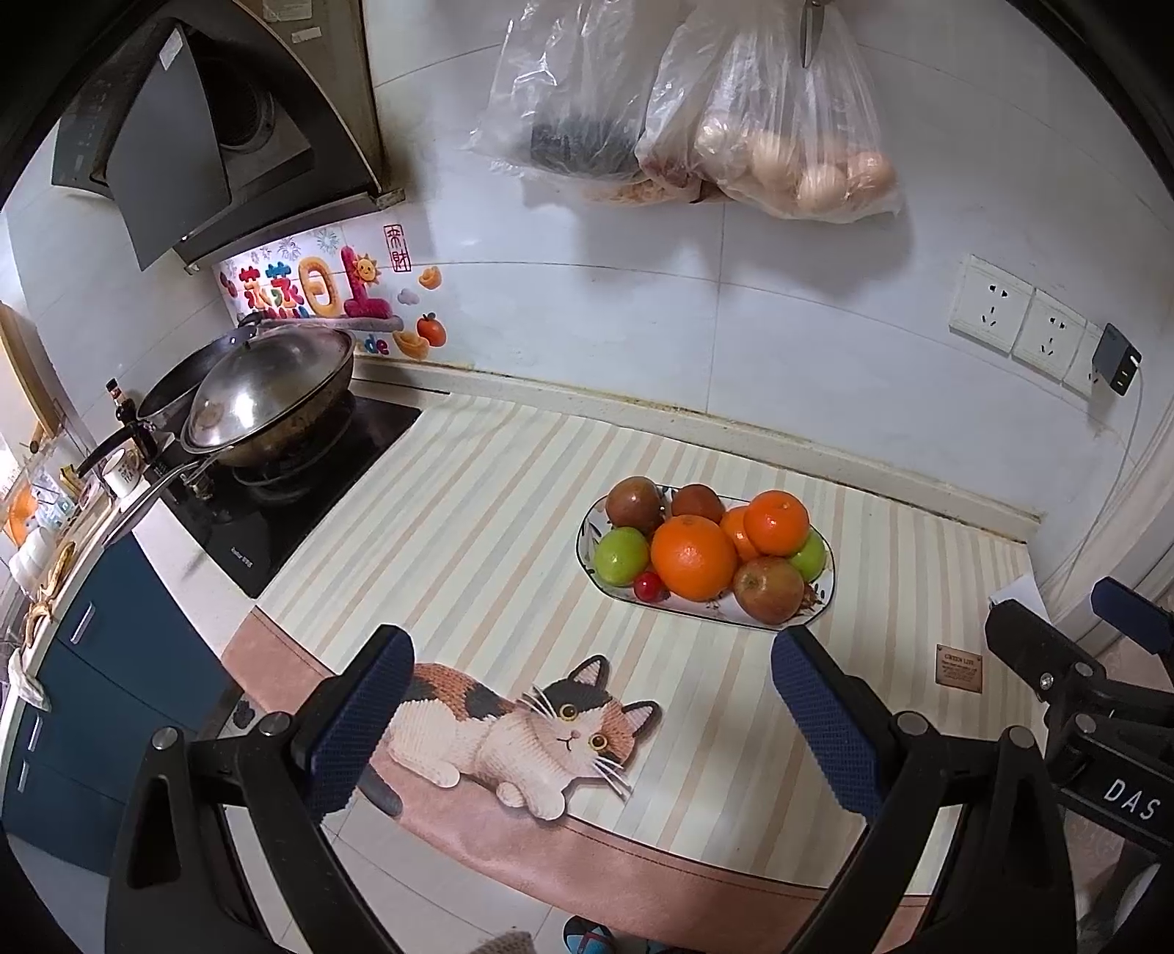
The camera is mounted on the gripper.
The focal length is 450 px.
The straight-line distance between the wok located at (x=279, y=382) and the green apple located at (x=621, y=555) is 0.518 metres.
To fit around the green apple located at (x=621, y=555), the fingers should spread 0.060 metres.
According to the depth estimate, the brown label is 0.352 metres from the camera.
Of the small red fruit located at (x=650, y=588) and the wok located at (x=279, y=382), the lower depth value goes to the small red fruit.
